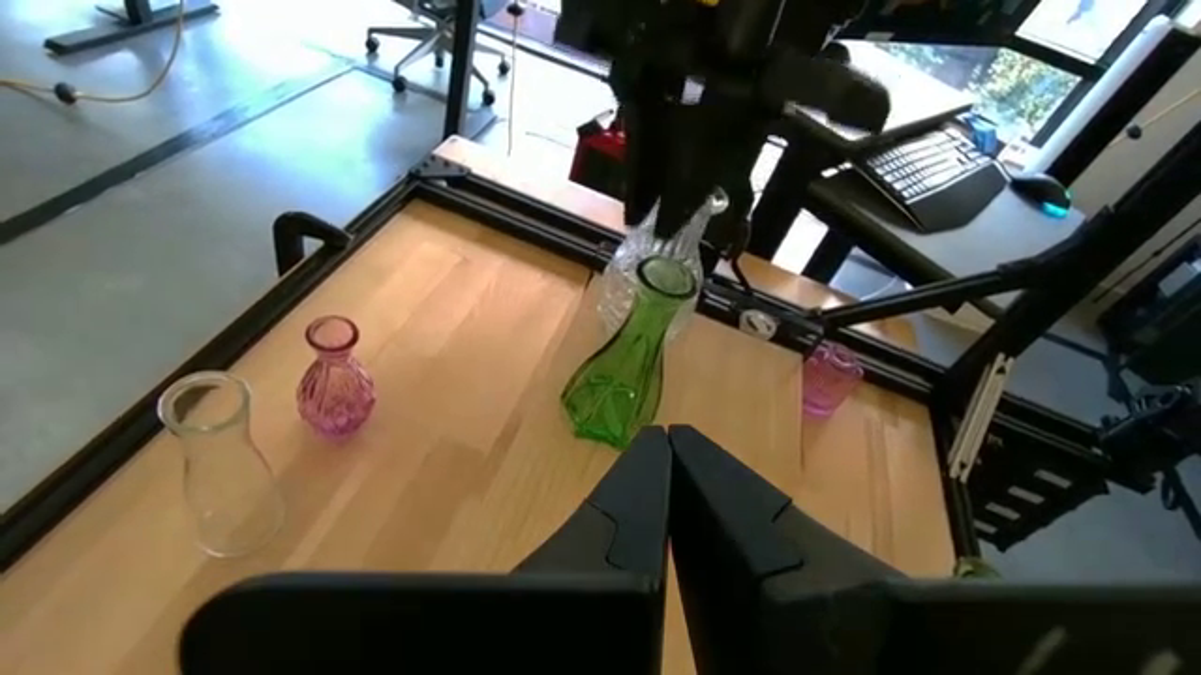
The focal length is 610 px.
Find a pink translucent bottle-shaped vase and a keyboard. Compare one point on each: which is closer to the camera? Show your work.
Pink translucent bottle-shaped vase: at (334, 392), depth ≈ 47.9 cm
Keyboard: at (941, 179), depth ≈ 106.3 cm
Comparison: 47.9 < 106.3
Closer to the camera: pink translucent bottle-shaped vase
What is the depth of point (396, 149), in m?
2.362
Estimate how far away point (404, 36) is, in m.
2.746
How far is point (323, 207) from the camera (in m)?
2.014
